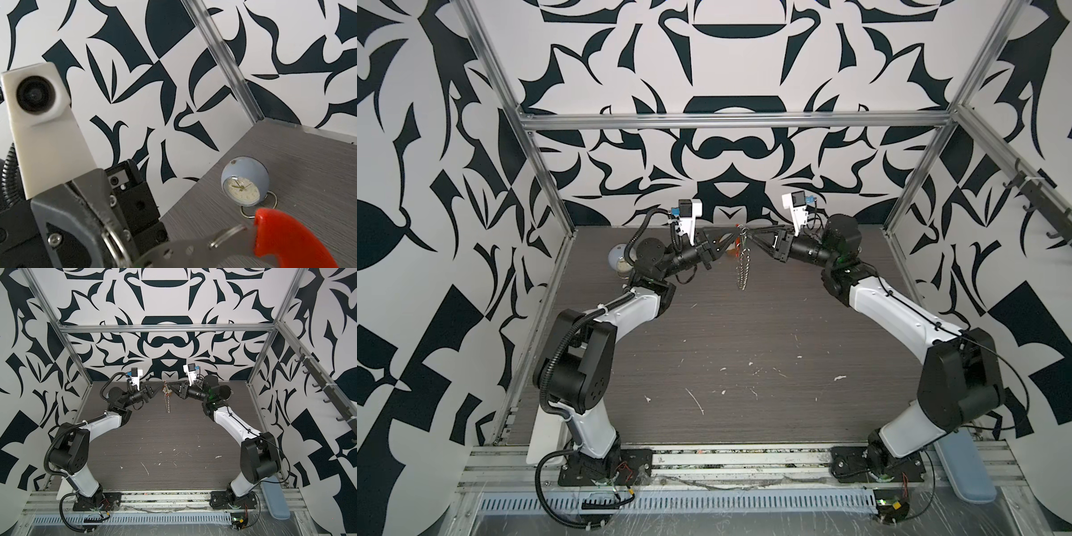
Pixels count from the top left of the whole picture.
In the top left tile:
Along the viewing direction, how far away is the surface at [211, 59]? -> 79.0 centimeters
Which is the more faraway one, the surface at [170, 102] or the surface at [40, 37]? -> the surface at [170, 102]
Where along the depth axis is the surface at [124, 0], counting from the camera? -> 67.4 centimeters
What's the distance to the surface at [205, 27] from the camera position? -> 74.2 centimeters
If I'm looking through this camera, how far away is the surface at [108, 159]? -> 72.8 centimeters
